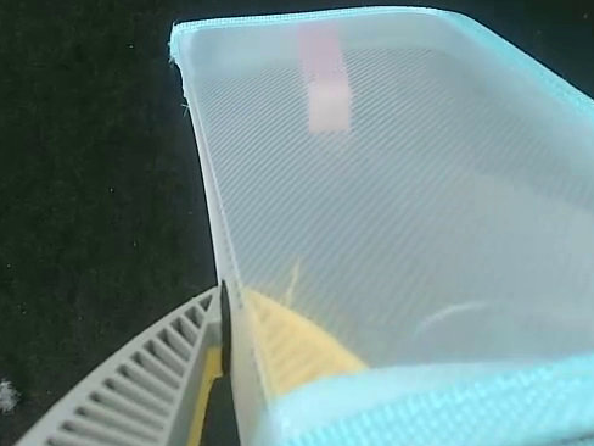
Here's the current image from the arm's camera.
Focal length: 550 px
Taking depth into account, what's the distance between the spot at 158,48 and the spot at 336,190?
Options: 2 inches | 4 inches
4 inches
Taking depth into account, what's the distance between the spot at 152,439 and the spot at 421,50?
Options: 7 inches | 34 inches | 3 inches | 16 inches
7 inches
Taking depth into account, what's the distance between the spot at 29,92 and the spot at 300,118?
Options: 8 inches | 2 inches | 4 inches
4 inches
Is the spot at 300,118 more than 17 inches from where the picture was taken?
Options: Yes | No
No
